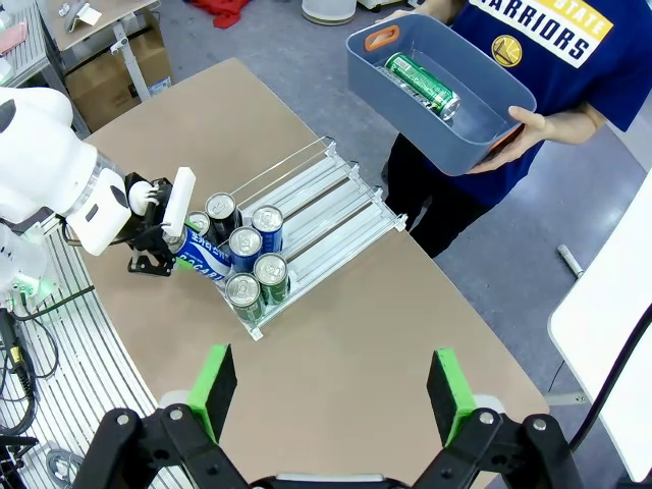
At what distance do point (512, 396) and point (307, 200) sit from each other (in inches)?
23.13

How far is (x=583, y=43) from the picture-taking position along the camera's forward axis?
41.4 cm

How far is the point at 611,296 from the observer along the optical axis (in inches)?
29.12

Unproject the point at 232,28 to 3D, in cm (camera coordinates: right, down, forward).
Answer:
(-66.1, -160.5, 221.1)

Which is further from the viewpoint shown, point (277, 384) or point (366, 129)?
point (366, 129)

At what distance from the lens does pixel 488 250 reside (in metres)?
1.779

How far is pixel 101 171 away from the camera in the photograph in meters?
0.340

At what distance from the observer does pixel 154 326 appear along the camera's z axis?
0.635 metres

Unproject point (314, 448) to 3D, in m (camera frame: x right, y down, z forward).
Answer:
(-0.020, 0.342, 0.579)

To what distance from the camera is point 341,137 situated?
192.9 centimetres

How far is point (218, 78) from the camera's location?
34.57 inches

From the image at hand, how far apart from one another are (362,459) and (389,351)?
206mm

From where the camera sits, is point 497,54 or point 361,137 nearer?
point 497,54

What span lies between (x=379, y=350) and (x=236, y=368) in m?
0.261

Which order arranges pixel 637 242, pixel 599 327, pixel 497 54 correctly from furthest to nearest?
pixel 637 242 → pixel 599 327 → pixel 497 54

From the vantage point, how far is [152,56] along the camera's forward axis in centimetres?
162.3

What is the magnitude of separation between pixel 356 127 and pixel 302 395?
166.2 cm

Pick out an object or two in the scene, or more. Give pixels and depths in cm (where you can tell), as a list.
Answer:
- tub (478,139)
- dispenser lanes (326,199): 75.4 cm
